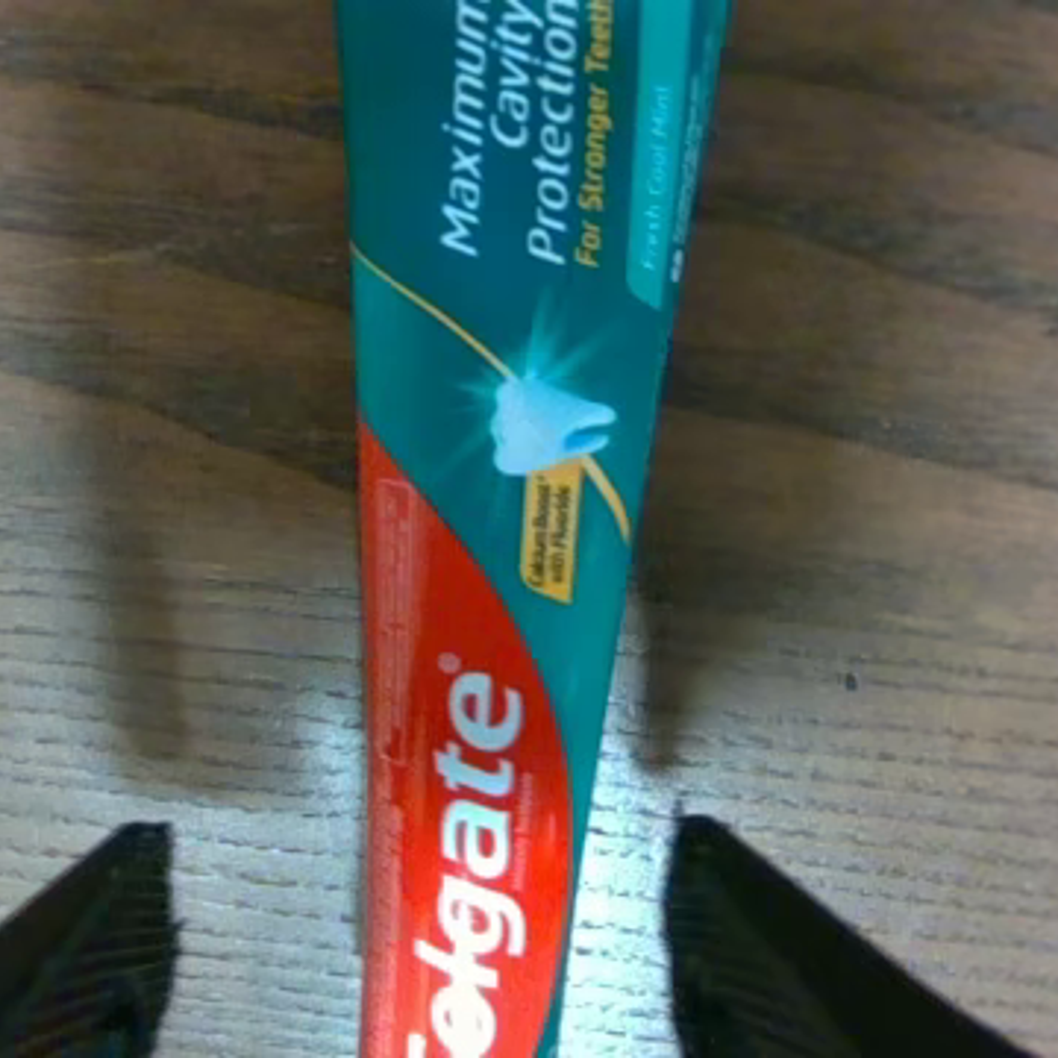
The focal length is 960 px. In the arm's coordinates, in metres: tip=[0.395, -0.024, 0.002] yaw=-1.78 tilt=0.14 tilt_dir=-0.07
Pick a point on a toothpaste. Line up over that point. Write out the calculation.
Toothpaste: pixel (524, 101)
Going straight down, the gripper lands at: (390, 868)
Offset right in the picture ≈ 0.009 m
Offset up in the picture ≈ 0.069 m
Picture right, in the arm's axes = (cos(yaw), sin(yaw)) = (cos(-1.78), sin(-1.78)) = (-0.208, -0.978)
Picture up, in the arm's axes = (-sin(yaw), cos(yaw)) = (0.978, -0.208)
Move = offset right × picture right + offset up × picture up = 0.009 × (-0.208, -0.978) + 0.069 × (0.978, -0.208) = (0.066, -0.023) m
Target = tip + move = (0.395, -0.024) + (0.066, -0.023) = (0.461, -0.047) m
Distance to move = √(0.066² + (-0.023)²) = 0.070 m
Lined up to begin with (within 0.02 m)? 0.070 ≥ 0.02, so no
